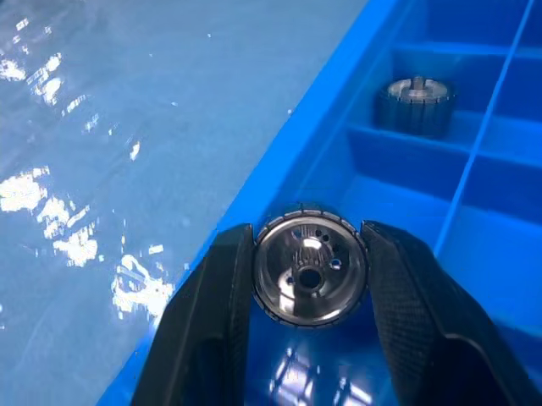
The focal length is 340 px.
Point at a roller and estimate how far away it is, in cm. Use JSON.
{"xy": [310, 274], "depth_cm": 9.4}
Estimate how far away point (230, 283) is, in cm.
6.8
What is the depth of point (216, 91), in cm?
25.9
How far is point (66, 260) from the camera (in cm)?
18.8
